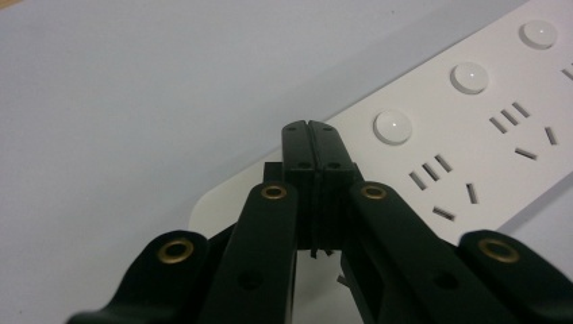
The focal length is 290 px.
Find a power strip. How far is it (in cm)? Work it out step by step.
Location: (458, 135)
Endpoints: (443, 51), (532, 200)
Apparent size = sqrt((532 - 443)^2 + (200 - 51)^2) = 174 px
True size ≈ 6.9 cm
Depth = focal length * true size / apparent size = 290 * 6.9 / 174 = 11.5 cm
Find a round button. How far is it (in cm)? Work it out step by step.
Location: (392, 124)
Endpoints: (375, 127), (411, 127)
Apparent size = 411 - 375 = 36 px
True size ≈ 1.4 cm
Depth = focal length * true size / apparent size = 290 * 1.4 / 36 = 11.3 cm
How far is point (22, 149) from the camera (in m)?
0.15
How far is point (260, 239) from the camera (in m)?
0.06
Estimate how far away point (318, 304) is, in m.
0.09
